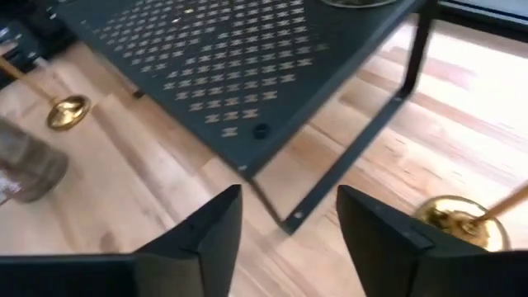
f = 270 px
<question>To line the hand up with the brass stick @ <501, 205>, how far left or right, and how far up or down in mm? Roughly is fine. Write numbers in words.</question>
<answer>One hundred twenty-four millimetres right, twenty-nine millimetres down</answer>
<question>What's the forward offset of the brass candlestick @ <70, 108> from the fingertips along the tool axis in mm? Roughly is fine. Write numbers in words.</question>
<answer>Three hundred three millimetres</answer>
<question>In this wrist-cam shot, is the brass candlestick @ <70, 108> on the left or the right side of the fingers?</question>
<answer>Left</answer>
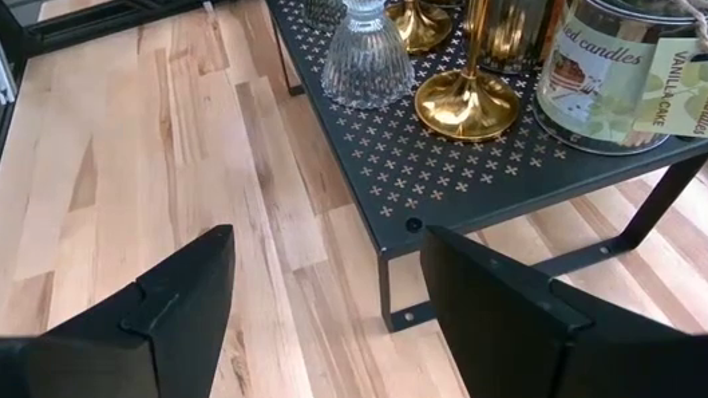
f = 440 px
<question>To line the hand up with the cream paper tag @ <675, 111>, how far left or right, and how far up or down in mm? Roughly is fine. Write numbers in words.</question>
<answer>One hundred seventy-two millimetres right, nine millimetres up</answer>
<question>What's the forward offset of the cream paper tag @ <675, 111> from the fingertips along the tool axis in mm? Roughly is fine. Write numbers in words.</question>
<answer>One hundred seven millimetres</answer>
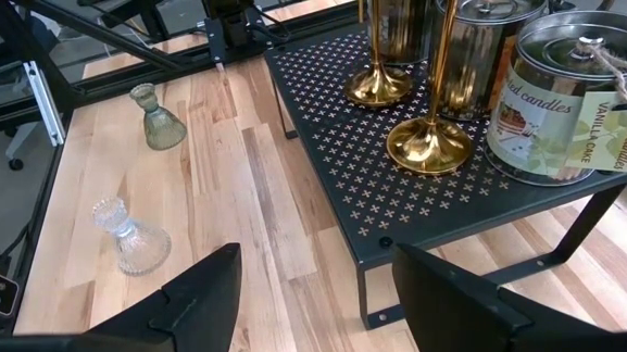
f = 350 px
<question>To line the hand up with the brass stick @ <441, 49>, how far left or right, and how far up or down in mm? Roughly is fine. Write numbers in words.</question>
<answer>Ninety-two millimetres right, sixty-six millimetres up</answer>
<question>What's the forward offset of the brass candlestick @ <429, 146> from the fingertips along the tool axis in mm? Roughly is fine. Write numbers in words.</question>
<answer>One hundred eighty-two millimetres</answer>
